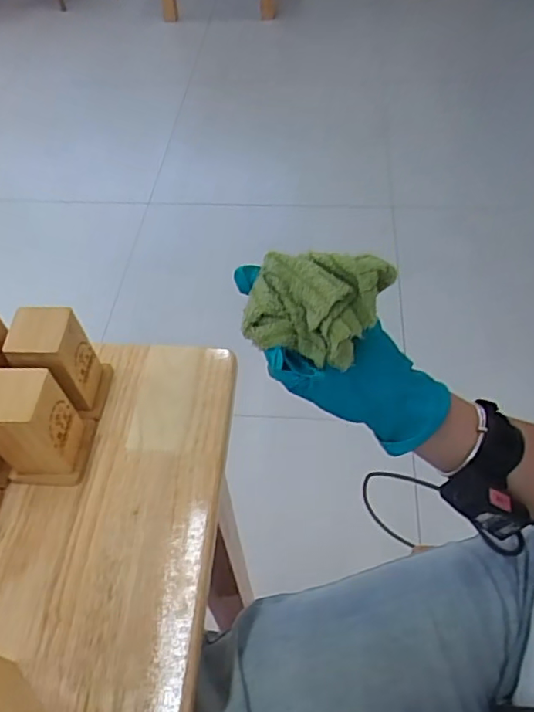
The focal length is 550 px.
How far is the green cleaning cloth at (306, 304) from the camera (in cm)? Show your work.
Endpoints: (234, 276), (396, 276)
Real size ≈ 10.1 cm
Size in the image = 396 - 234 = 162 px
Depth = focal length · real size / size in the image = 550 · 10.1 / 162 = 34.3 cm
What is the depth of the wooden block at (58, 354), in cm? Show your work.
Endpoints: (12, 321), (108, 385)
Real size ≈ 9.1 cm
Size in the image = √((108 - 12)² + (385 - 321)²) = 115 px
Depth = focal length · real size / size in the image = 550 · 9.1 / 115 = 43.5 cm
